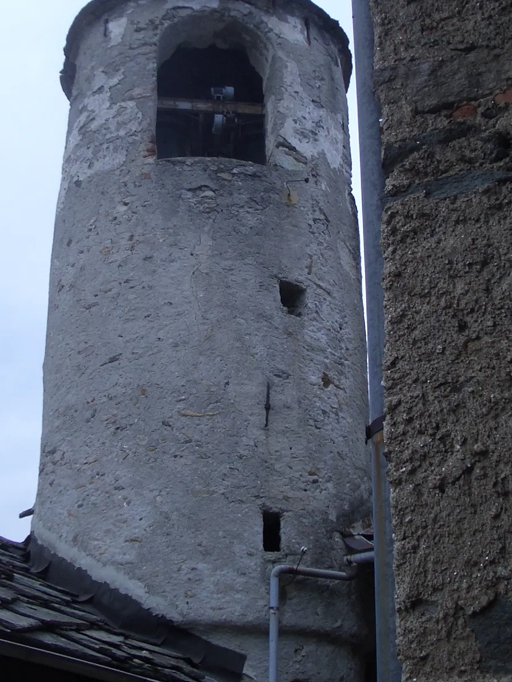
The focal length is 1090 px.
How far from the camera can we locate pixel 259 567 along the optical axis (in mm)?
6980

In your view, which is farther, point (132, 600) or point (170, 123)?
point (170, 123)

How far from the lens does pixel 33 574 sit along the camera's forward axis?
7174 mm

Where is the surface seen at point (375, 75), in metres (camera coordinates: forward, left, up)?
(2.31, -0.26, 0.57)

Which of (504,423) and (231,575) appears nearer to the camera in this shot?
(504,423)

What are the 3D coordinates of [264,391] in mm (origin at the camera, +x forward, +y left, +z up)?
(7531, -58, -351)

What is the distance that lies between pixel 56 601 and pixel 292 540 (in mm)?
1586

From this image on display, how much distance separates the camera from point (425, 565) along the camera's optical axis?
184 cm

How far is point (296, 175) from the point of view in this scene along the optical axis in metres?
8.45

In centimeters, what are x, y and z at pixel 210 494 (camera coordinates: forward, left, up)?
(713, 30, -100)

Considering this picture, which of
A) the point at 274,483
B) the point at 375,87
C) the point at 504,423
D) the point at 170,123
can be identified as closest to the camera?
the point at 504,423

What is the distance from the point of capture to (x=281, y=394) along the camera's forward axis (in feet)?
24.9

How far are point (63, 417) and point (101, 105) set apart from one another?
8.97ft

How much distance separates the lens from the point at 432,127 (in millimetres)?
2192

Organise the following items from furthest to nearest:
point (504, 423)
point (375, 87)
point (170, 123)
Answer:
1. point (170, 123)
2. point (375, 87)
3. point (504, 423)

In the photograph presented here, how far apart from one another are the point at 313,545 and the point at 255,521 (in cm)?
41

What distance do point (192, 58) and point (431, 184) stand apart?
26.6 feet

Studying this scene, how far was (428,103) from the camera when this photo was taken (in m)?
2.21

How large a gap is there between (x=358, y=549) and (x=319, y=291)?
200 cm

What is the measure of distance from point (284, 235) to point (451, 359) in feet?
20.5

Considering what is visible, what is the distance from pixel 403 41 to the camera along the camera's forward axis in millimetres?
2294

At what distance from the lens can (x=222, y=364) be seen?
753 centimetres

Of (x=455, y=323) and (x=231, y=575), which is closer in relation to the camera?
(x=455, y=323)
